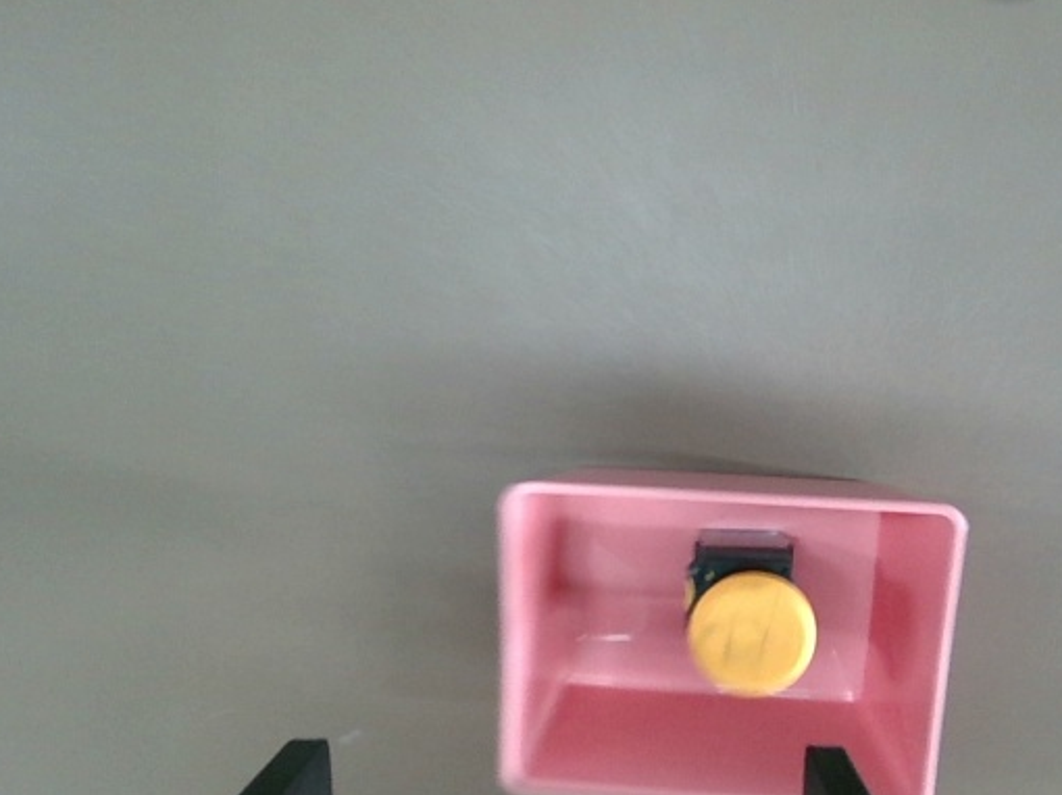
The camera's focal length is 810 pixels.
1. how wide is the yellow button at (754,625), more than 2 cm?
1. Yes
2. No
1. Yes
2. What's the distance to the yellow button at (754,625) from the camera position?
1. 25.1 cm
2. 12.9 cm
1. 25.1 cm
